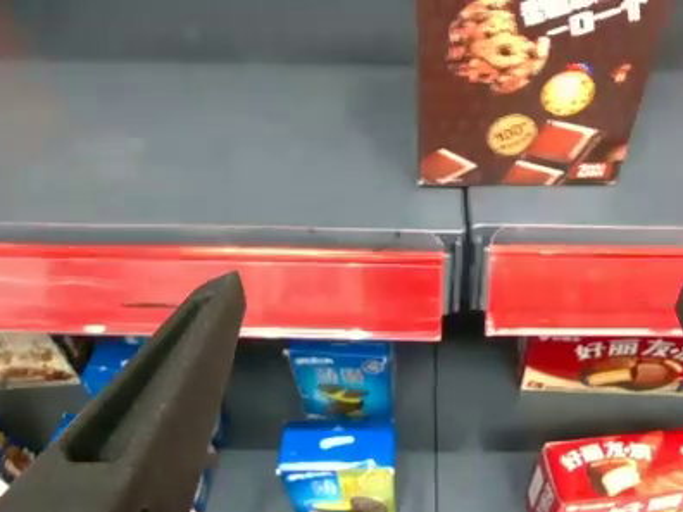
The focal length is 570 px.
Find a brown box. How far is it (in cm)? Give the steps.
Pixel: (533, 62)
Opposite edges: (419, 93), (642, 93)
Span in the image = 642 - 419 = 223 px
True span ≈ 8.6 cm
Distance = focal length * true span / span in the image = 570 * 8.6 / 223 = 22.0 cm
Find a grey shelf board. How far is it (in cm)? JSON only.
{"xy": [126, 152], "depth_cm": 27.9}
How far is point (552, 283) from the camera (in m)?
0.242
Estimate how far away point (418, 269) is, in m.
0.237
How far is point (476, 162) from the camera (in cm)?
24.5
